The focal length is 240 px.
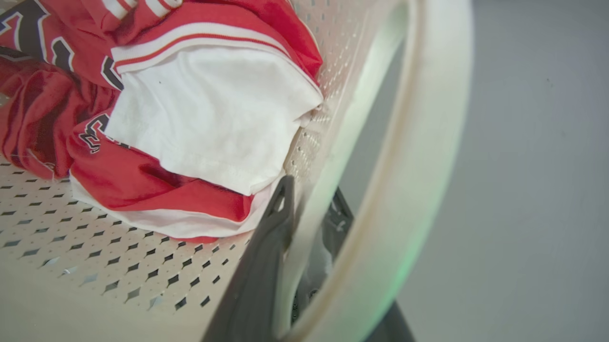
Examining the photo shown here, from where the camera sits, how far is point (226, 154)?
0.193m

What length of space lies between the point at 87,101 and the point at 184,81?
94 mm

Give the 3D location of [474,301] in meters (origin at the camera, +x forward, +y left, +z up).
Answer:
(0.265, -0.202, -0.156)

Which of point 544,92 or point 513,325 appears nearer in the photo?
point 513,325

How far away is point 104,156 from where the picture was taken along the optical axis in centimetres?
18.8

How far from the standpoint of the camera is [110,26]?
0.167 m

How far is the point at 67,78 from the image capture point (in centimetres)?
18.9

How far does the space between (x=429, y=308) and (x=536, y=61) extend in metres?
0.427

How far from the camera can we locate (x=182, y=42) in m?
0.172

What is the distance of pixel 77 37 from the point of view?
0.583 ft

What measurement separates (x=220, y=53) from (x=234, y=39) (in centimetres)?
1.5

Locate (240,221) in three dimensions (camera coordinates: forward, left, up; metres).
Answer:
(0.198, 0.052, -0.045)

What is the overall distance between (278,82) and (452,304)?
30.8 centimetres

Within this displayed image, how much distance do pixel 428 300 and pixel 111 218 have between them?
33.7 centimetres

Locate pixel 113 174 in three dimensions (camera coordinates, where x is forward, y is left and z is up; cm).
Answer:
(18.5, 15.1, -0.4)

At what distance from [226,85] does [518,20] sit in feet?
1.588

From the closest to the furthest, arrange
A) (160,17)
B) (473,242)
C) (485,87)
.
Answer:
(160,17), (473,242), (485,87)

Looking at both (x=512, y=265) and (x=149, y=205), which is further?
(x=512, y=265)

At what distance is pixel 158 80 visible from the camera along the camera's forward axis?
0.596 ft

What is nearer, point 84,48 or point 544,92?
point 84,48

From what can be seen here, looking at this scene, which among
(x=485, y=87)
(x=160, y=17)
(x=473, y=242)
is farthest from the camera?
(x=485, y=87)

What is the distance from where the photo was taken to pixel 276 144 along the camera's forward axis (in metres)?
0.196

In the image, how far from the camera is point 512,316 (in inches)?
10.45
